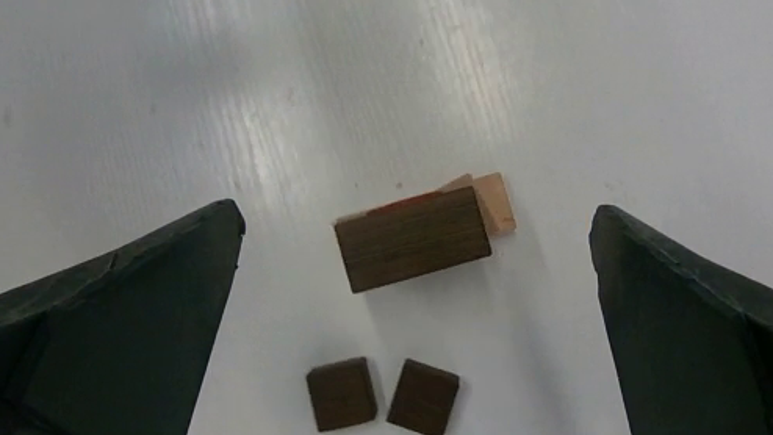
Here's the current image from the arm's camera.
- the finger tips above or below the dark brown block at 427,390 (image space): above
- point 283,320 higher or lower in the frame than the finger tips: lower
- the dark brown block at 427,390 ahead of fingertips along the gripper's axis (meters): 0.019
